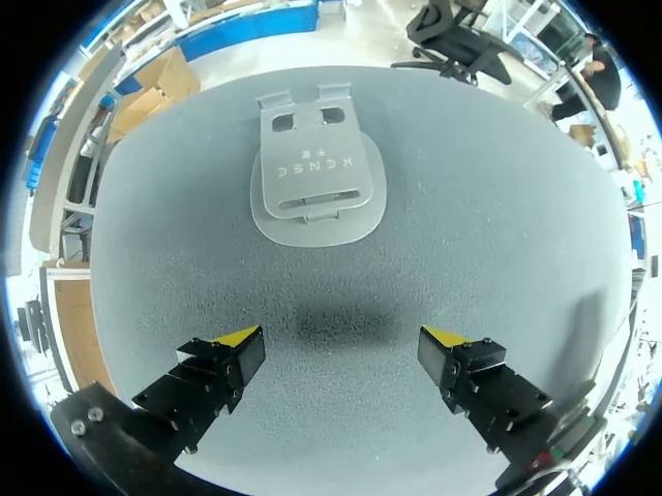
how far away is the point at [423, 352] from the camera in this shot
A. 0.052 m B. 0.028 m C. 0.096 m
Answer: C
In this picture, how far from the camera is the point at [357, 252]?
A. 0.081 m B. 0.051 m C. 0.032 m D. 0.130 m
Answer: D
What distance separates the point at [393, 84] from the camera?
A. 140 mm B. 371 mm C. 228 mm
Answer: A
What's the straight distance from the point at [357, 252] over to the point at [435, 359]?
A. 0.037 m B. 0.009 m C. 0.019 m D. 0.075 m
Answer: D
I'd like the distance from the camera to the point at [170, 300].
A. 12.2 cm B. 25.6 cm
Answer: A
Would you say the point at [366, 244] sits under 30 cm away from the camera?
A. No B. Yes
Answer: B
